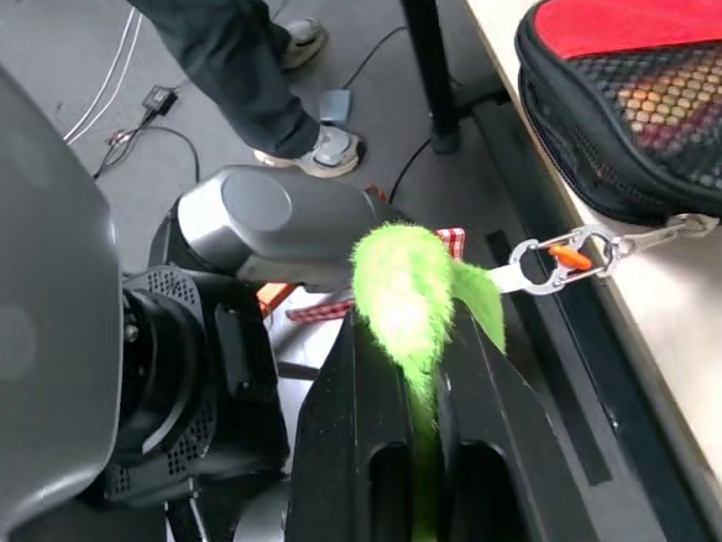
Input: Tell me the distance from the viewpoint to the fuzzy green tag at [404, 292]. Answer in meters. No need to be exact. Answer in JSON.
Output: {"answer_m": 0.07}
Input: How far away from the viewer does point [637, 235] sit? Answer in meters. No need to be exact. Answer in JSON.
Output: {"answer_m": 0.19}
Input: farther from camera: point [454, 302] than point [333, 168]? Answer in JSON.
Output: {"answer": false}
Input: For the log: distance between point [454, 302] and the fuzzy green tag at [404, 292]? Answer in meters. No need to be exact. Answer in JSON.
Output: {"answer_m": 0.01}
Input: Which is nearer to the camera, would you say: point [41, 186] or point [340, 442]? Answer in JSON.
Output: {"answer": "point [340, 442]"}
Input: How far away from the viewer does point [310, 150] sit? Answer in meters. No need to be exact. Answer in JSON.
Output: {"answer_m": 1.11}
Input: Compute the depth of point [481, 373] in camera coordinates. Answer in meters. No need to be exact. Answer in JSON.
Output: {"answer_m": 0.07}
